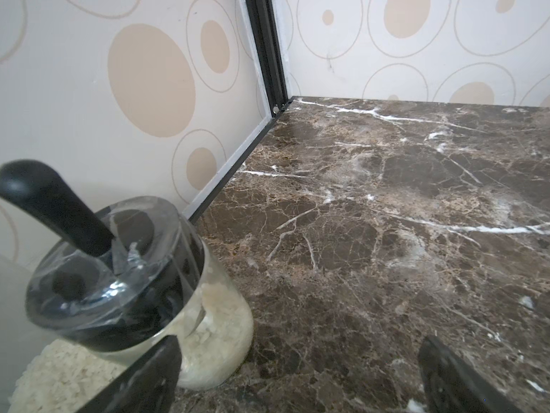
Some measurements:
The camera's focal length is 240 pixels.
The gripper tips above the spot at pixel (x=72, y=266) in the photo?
no

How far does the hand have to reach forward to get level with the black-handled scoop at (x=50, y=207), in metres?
0.008 metres

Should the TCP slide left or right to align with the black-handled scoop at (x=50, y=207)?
left

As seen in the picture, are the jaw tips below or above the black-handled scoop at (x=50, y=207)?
below

